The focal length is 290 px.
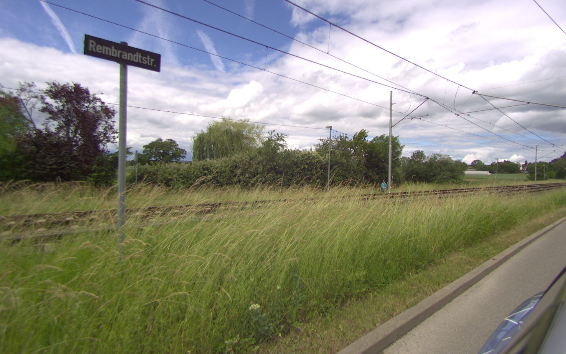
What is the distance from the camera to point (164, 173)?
789 inches

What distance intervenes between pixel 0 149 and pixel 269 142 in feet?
55.8

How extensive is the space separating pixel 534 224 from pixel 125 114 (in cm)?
1046

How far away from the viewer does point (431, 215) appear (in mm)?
5493

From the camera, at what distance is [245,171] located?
24.0 metres

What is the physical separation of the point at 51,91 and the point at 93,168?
4.47 meters

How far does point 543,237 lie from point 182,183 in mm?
18588

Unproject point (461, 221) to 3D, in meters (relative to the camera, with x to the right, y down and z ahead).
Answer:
(4.00, 1.02, 6.42)

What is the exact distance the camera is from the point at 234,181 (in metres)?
23.2

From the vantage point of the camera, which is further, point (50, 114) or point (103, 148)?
point (103, 148)

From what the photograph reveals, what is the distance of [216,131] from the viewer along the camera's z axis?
172ft

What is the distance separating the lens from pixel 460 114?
70.9ft

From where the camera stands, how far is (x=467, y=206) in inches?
271

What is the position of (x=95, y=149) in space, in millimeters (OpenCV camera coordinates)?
(-10871, -1361, 17366)

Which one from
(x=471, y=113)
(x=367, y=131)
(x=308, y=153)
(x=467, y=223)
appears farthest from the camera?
(x=367, y=131)

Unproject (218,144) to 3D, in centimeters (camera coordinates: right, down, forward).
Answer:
(-1052, -482, 5091)

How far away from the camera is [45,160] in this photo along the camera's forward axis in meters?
15.6

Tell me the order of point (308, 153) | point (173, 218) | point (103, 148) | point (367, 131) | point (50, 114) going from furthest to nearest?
point (367, 131)
point (308, 153)
point (103, 148)
point (50, 114)
point (173, 218)

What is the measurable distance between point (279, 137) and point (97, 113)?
13.8 metres

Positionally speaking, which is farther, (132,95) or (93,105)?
(93,105)

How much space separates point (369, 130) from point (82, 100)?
96.5 feet

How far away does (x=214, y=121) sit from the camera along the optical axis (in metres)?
59.1
